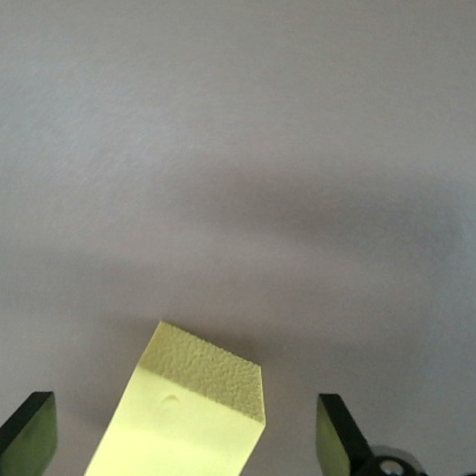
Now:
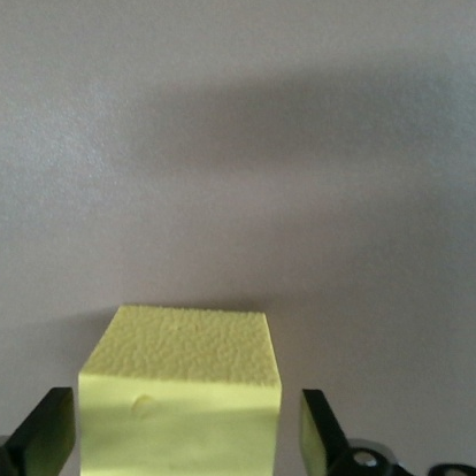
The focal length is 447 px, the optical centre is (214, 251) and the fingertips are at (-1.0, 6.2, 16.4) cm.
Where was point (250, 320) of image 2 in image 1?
[249, 367]
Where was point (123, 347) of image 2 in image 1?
[164, 356]
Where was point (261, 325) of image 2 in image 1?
[257, 375]
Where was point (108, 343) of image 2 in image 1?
[153, 348]
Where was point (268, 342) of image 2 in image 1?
[260, 389]
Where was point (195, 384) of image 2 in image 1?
[210, 401]
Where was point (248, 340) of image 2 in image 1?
[247, 383]
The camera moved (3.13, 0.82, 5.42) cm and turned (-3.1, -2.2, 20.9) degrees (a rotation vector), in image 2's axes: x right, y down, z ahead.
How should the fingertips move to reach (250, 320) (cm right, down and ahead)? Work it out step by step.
Match in image 1: (249, 367)
Lens distortion: small
Corrected for the turn = (249, 367) rotated by (3.1, 2.2, -20.9) degrees = (300, 320)
Disparity in x = 300 - 250 = 50 px
Pixels from centre = 300 - 214 = 86 px
Depth = (focal length * move right - pixels from centre * move ahead) / disparity = (447 * 3.13 - 86 * 5.42) / 50 = (1399.11 - 466.12) / 50 = 932.99 / 50 = 18.7 cm
Right of the camera = (x - centre x) * depth / focal length = (250 - 214) * 18.7 / 447 = 1.5 cm
Down from the camera = (y - centre y) * depth / focal length = (320 - 251) * 18.7 / 447 = 2.9 cm
From the fingertips = (right, down, depth) - fingertips = (1.5, 2.9, 18.7) - (-1.0, 6.2, 16.4) = (2.5, -3.3, 2.3) cm
Between the fingers? no
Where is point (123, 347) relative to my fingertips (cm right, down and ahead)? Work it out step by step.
Match in image 1: (164, 356)
Lens distortion: small
Corrected for the turn = (164, 356) rotated by (3.1, 2.2, -20.9) degrees = (217, 339)
Disparity in x = 217 - 123 = 94 px
Pixels from centre = 217 - 214 = 3 px
Depth = (focal length * move right - pixels from centre * move ahead) / disparity = (447 * 3.13 - 3 * 5.42) / 94 = (1399.11 - 16.26) / 94 = 1382.85 / 94 = 14.7 cm
Right of the camera = (x - centre x) * depth / focal length = (123 - 214) * 14.7 / 447 = -3.0 cm
Down from the camera = (y - centre y) * depth / focal length = (347 - 251) * 14.7 / 447 = 3.2 cm
From the fingertips = (right, down, depth) - fingertips = (-3.0, 3.2, 14.7) - (-1.0, 6.2, 16.4) = (-2.0, -3.0, -1.7) cm
Between the fingers? no
